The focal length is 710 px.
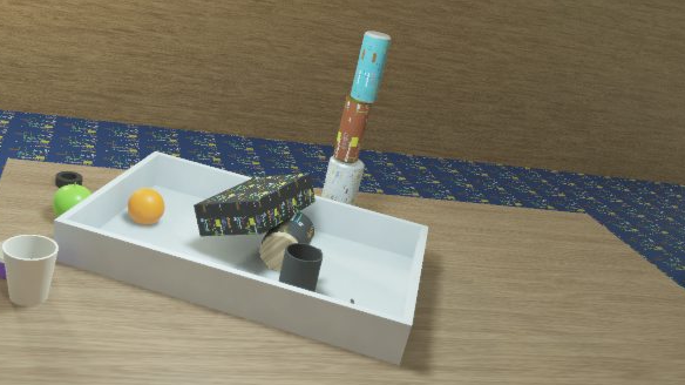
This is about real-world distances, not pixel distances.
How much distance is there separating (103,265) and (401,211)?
77.0 centimetres

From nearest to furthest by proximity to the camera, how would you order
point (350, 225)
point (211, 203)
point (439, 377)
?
point (439, 377) < point (211, 203) < point (350, 225)

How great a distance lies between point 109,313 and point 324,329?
332mm

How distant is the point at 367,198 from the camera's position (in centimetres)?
171.9

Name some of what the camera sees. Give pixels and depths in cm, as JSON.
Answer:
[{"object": "cup", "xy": [29, 272], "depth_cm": 99.5}, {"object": "mug", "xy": [302, 269], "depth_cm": 117.8}, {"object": "can", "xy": [351, 130], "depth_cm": 145.0}]

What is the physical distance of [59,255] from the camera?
115.0 cm

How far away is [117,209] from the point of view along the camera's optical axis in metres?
1.34

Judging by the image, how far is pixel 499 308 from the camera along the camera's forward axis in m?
1.35

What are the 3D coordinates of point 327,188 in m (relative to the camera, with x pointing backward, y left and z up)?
(-1.497, 0.031, 0.008)

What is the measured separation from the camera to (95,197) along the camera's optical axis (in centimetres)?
123.5

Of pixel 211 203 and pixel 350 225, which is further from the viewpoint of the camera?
pixel 350 225

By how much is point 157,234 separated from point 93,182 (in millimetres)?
253

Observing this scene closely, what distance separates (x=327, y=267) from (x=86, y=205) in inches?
17.97

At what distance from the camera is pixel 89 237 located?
3.700ft

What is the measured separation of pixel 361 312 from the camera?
1086 mm

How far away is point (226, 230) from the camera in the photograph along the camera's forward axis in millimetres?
1235

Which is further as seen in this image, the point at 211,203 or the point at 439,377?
the point at 211,203

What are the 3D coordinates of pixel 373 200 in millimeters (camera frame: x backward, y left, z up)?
(-1721, -75, -19)
